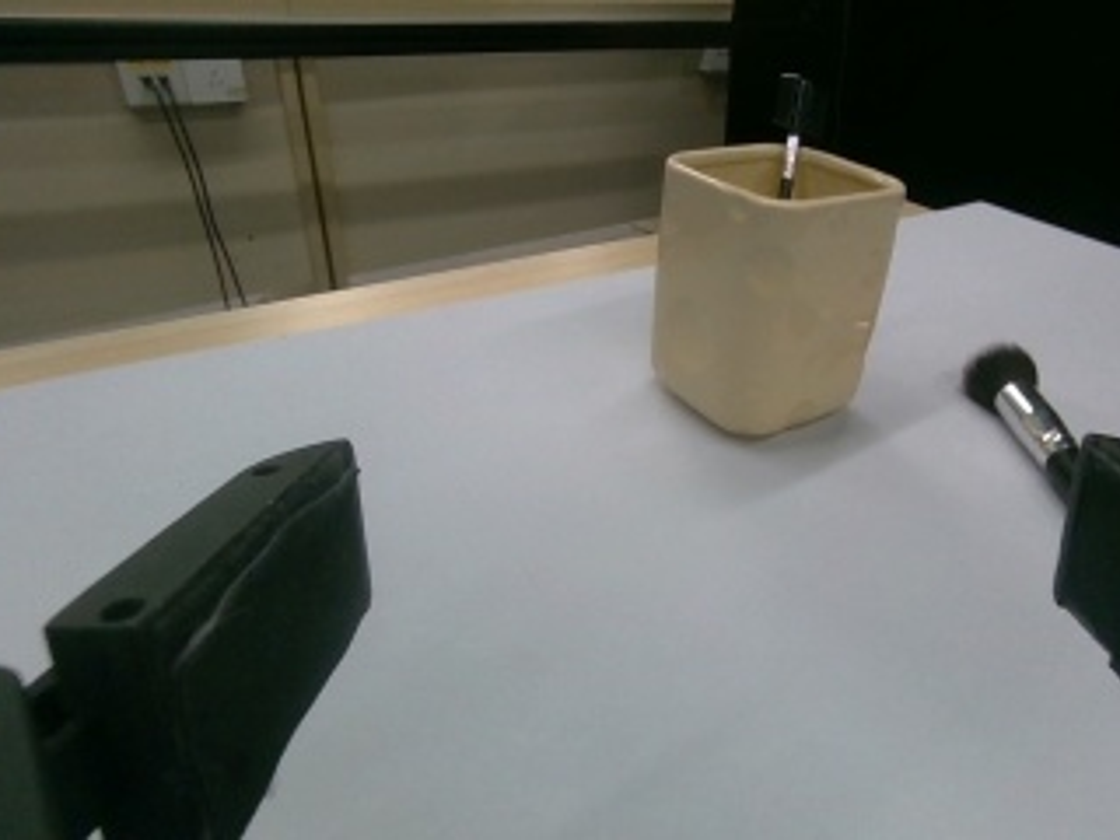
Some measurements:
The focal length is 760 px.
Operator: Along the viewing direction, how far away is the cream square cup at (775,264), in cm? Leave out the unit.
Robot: 28.8
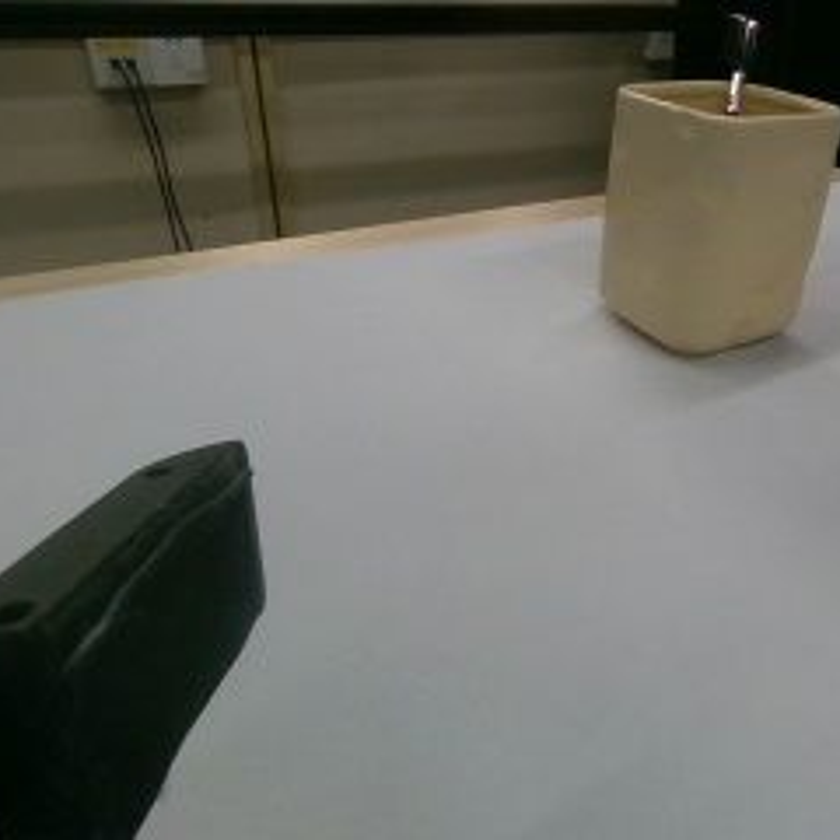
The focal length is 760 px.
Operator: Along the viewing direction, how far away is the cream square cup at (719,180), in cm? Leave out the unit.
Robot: 30.7
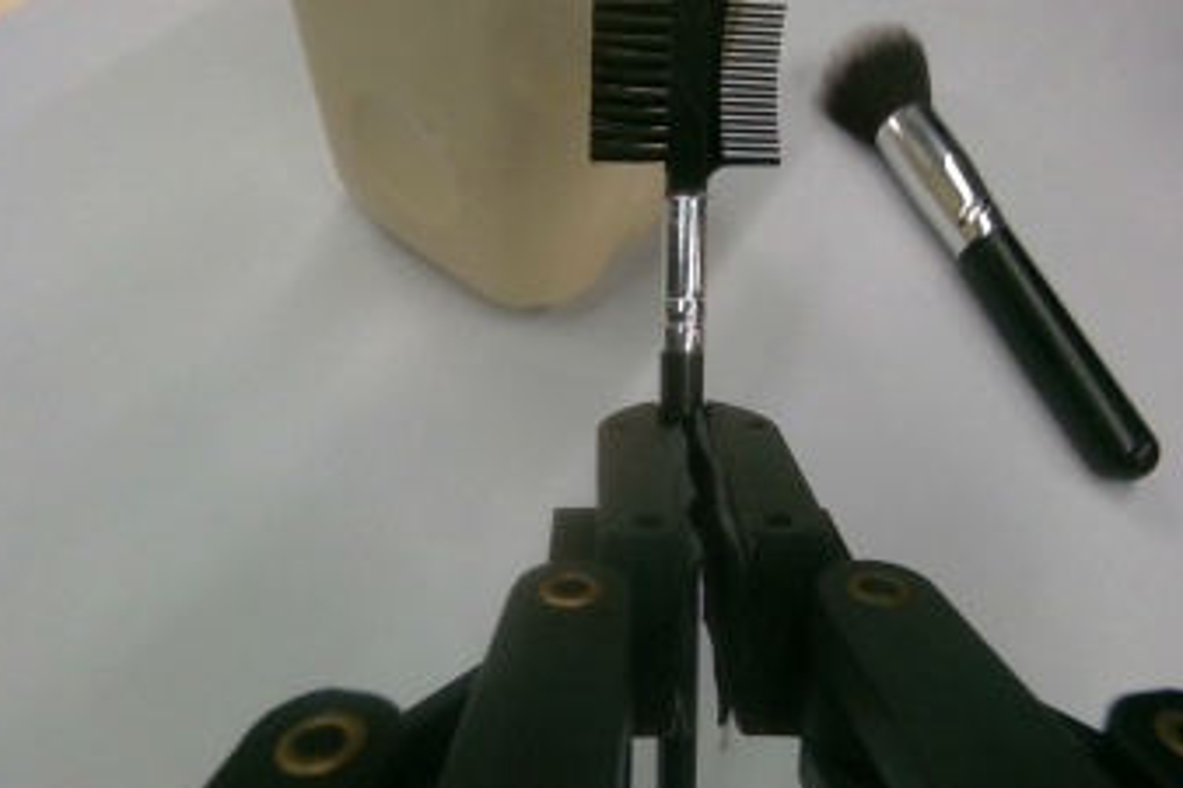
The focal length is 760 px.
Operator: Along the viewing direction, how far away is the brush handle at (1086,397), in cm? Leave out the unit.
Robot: 20.4
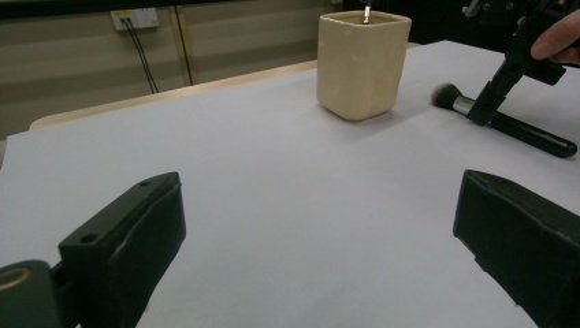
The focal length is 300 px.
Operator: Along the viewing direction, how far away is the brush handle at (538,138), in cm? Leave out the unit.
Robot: 30.3
